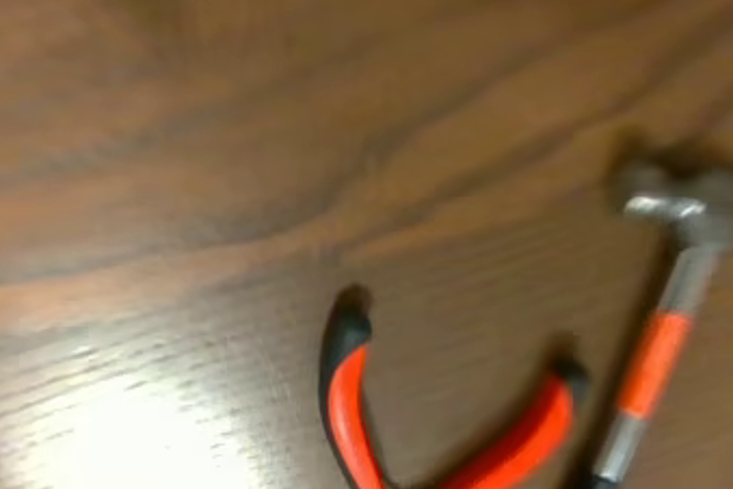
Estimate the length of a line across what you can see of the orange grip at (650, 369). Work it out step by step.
Actual size ≈ 3.4 cm
Opposite edges: (632, 413), (674, 314)
Size in the image = √((674 − 632)² + (413 − 314)²) = 108 px
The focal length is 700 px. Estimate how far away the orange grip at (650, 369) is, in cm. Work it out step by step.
Distance from the camera = focal length × actual size / size in the image = 700 × 3.4 / 108 = 22.0 cm
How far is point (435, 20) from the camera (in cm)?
19.0
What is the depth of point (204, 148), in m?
0.20
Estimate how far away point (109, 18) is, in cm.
18.2
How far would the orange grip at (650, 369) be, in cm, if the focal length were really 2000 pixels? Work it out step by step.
Distance from the camera = focal length × actual size / size in the image = 2000 × 3.4 / 108 = 63.0 cm
